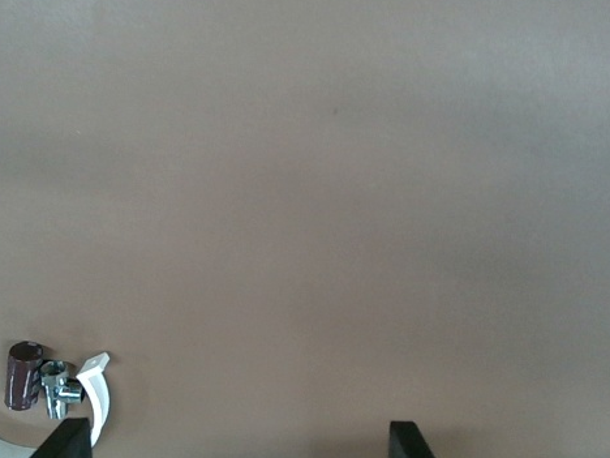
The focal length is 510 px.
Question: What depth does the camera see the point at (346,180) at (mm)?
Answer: approximately 427mm

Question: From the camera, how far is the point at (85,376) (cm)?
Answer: approximately 44.6cm

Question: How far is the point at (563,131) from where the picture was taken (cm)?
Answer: approximately 42.7cm

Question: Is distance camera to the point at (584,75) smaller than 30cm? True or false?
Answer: false

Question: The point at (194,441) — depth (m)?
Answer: approximately 0.512m

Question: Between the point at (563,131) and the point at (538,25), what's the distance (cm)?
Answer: approximately 8.6cm

